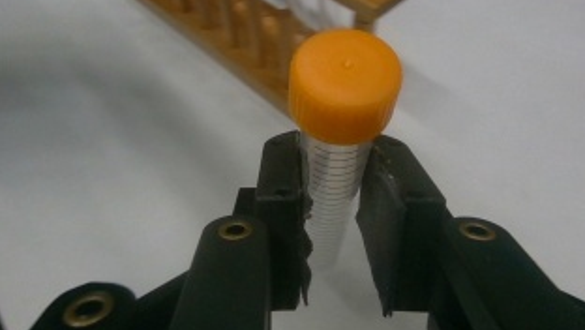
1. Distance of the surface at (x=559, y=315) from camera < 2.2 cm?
No.
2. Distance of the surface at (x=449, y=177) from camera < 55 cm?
Yes.
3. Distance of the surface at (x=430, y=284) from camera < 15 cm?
Yes.
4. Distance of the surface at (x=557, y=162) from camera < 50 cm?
Yes.
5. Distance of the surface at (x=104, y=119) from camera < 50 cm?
Yes.
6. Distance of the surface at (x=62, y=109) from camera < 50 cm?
Yes.
